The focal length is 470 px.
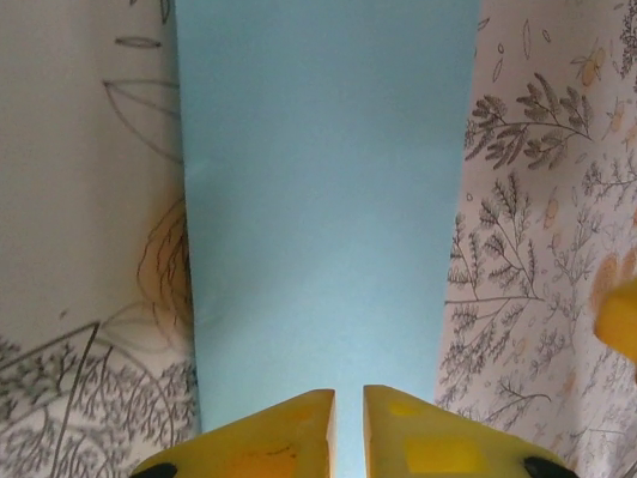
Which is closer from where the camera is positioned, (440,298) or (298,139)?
(298,139)

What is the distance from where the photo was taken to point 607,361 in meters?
0.330

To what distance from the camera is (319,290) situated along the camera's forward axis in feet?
0.425

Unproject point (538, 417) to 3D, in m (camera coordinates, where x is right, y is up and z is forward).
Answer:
(0.129, -0.105, 0.267)

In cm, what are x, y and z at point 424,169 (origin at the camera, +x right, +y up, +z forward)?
(3.3, 2.2, 14.4)

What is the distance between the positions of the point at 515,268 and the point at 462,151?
0.073m

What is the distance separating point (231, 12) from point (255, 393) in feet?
0.302

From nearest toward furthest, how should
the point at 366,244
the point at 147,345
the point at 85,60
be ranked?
the point at 85,60 → the point at 147,345 → the point at 366,244

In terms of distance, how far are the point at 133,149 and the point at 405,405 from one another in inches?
2.71

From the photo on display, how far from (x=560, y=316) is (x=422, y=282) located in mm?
134

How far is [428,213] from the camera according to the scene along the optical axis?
15.1 centimetres

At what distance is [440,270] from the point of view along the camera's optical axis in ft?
0.537

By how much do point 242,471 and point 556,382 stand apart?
0.257 metres

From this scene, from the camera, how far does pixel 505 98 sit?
6.37 inches

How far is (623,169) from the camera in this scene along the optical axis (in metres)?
0.250

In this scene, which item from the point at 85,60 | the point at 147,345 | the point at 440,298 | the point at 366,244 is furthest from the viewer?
the point at 440,298

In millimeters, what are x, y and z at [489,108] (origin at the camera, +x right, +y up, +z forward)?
(58, 45, 157)

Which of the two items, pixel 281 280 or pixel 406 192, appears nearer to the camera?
pixel 281 280

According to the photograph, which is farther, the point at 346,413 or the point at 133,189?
the point at 346,413

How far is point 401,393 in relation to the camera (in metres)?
0.086

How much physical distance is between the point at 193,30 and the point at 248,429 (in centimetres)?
7.3

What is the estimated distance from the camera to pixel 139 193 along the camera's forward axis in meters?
0.093

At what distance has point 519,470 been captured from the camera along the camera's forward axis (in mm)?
60
